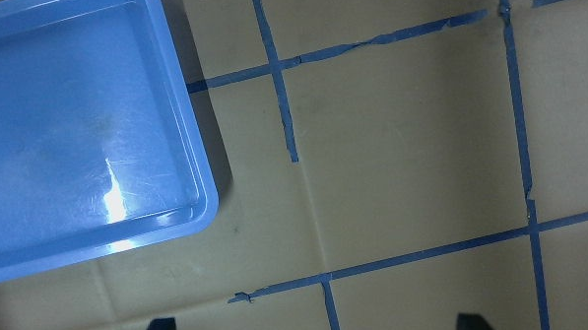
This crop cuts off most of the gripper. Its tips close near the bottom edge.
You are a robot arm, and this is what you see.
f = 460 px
Q1. teleop check: sideways distance from claw to the blue tray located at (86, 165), in cm?
A1. 21.9cm to the left

Q2. if the hand moves 59cm straight ahead, does it still fall short of the blue tray
A2. no

